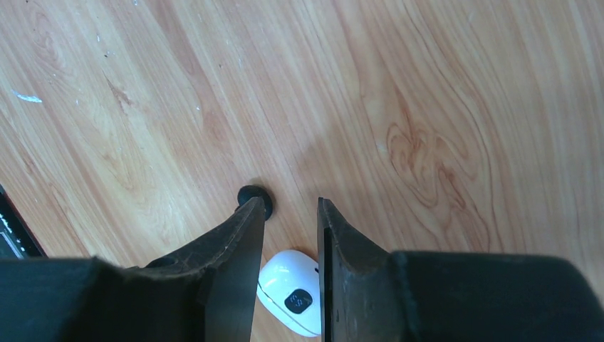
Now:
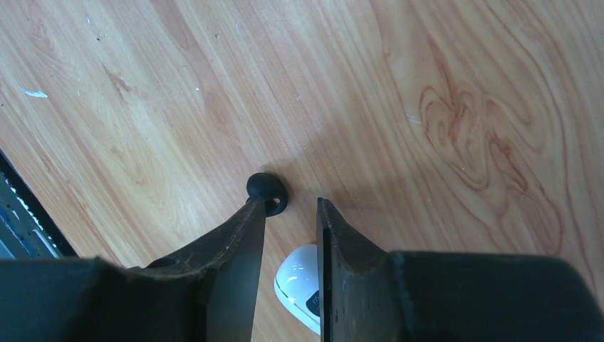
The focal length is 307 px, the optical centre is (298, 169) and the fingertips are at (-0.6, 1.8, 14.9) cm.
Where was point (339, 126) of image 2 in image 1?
[321, 149]
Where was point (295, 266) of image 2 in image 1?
[276, 269]
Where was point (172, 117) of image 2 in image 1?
[171, 131]
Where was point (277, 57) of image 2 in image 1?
[272, 88]
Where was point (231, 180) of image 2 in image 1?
[221, 191]
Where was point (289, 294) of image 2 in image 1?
[270, 295]
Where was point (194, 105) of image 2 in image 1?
[193, 122]
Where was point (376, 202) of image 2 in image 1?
[348, 214]
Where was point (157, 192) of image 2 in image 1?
[147, 198]
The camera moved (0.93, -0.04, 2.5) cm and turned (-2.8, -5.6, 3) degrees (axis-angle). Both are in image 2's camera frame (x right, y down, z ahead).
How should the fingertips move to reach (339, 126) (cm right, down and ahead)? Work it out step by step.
Same point in image 1: (321, 149)
Lens distortion: small
Corrected for the turn = (321, 149) rotated by (2.8, 5.6, -3) degrees = (350, 132)
Parallax in x = 350 - 339 = 11 px
Pixels from centre = 350 - 298 = 52 px
Depth = (focal length * move right - pixels from centre * move ahead) / parallax = (307 * 0.93 - 52 * 2.5) / 11 = (285.51 - 130) / 11 = 155.51 / 11 = 14.1 cm
Right of the camera = (x - centre x) * depth / focal length = (339 - 298) * 14.1 / 307 = 1.9 cm
Down from the camera = (y - centre y) * depth / focal length = (126 - 169) * 14.1 / 307 = -2.0 cm
From the fingertips = (right, down, depth) - fingertips = (1.9, -2.0, 14.1) - (-0.6, 1.8, 14.9) = (2.5, -3.8, -0.8) cm
Would closing now pinch that exact spot? no
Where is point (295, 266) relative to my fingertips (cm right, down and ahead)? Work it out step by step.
Same point in image 1: (276, 269)
Lens distortion: small
Corrected for the turn = (276, 269) rotated by (2.8, 5.6, -3) degrees = (311, 253)
Parallax in x = 311 - 295 = 16 px
Pixels from centre = 311 - 298 = 13 px
Depth = (focal length * move right - pixels from centre * move ahead) / parallax = (307 * 0.93 - 13 * 2.5) / 16 = (285.51 - 32.5) / 16 = 253.01 / 16 = 15.8 cm
Right of the camera = (x - centre x) * depth / focal length = (295 - 298) * 15.8 / 307 = -0.2 cm
Down from the camera = (y - centre y) * depth / focal length = (266 - 169) * 15.8 / 307 = 5.0 cm
From the fingertips = (right, down, depth) - fingertips = (-0.2, 5.0, 15.8) - (-0.6, 1.8, 14.9) = (0.4, 3.2, 0.9) cm
Would closing now pinch that exact spot? no
